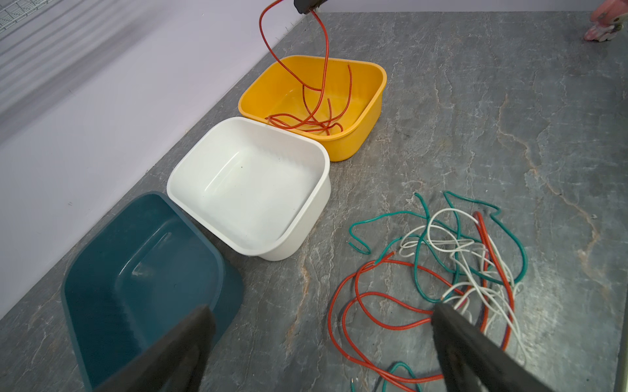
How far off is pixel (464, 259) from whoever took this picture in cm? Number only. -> 24.1
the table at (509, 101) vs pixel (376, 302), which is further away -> table at (509, 101)
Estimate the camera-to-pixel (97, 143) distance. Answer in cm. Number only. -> 43.6
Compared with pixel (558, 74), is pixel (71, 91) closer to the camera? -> No
